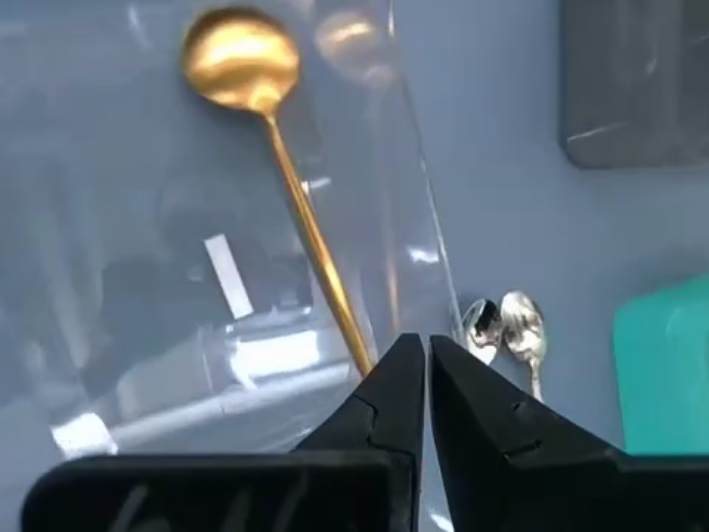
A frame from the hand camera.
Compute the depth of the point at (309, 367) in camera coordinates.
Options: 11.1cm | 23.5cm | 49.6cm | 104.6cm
23.5cm
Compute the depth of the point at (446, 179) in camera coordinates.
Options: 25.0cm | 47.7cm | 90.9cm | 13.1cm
25.0cm
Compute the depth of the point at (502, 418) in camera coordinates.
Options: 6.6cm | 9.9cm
6.6cm
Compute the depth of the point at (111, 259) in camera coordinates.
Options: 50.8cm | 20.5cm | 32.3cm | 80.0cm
20.5cm
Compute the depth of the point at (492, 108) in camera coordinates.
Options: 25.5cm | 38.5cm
25.5cm
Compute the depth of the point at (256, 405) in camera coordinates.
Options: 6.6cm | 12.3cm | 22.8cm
22.8cm
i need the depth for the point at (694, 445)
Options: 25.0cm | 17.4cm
25.0cm
